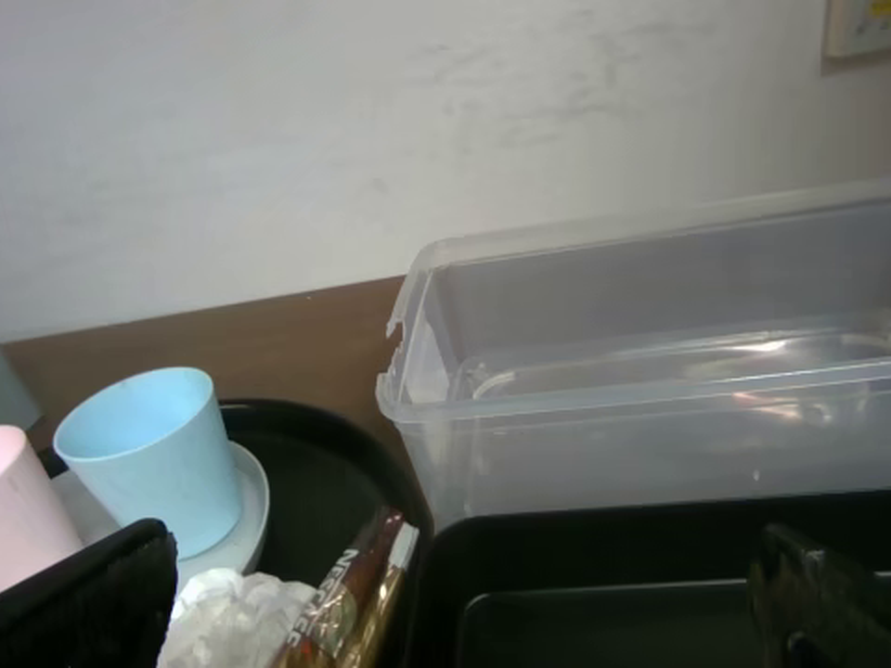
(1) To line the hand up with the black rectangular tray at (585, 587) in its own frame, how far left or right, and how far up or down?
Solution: right 5.7 cm, down 14.8 cm
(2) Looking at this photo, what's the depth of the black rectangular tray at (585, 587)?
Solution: 27.3 cm
